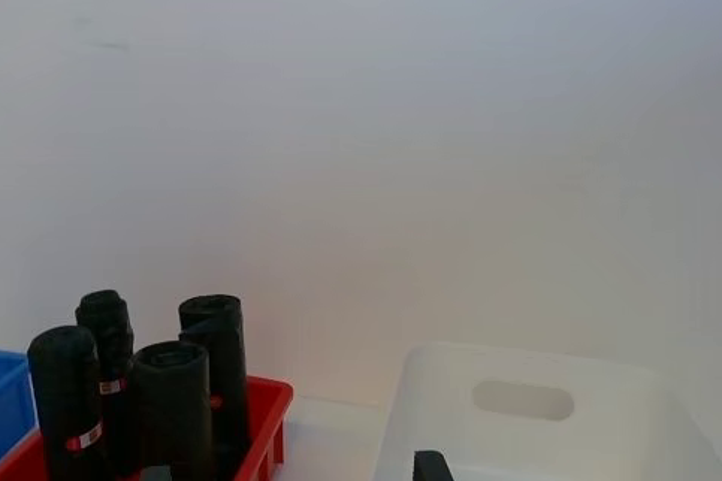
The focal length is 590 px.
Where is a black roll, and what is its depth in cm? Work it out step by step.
Position in the image: (62, 353)
Edges: (42, 436), (101, 427)
Size in pixels = √((101 - 42)² + (436 - 427)²) = 60 px
True size ≈ 3.9 cm
Distance = focal length · true size / size in pixels = 590 · 3.9 / 60 = 38.4 cm
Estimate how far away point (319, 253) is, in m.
0.561
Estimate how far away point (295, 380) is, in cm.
62.1
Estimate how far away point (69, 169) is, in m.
0.607
